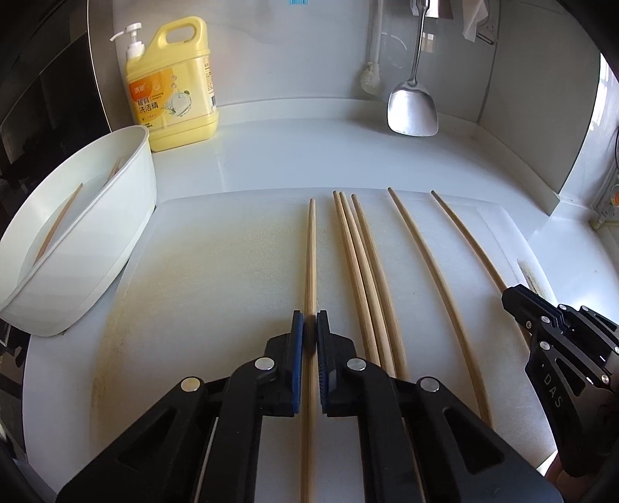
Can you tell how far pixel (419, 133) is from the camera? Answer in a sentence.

As far as I can tell, pixel (419, 133) is 32.9 centimeters from the camera.

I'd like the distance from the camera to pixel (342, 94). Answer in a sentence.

The camera sees pixel (342, 94) at a depth of 35.6 centimeters.

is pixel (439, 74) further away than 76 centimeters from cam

nope

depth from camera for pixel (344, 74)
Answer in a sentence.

The range from the camera to pixel (344, 74) is 32.4 centimeters.

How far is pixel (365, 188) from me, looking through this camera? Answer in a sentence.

The range from the camera to pixel (365, 188) is 23.1 centimeters.

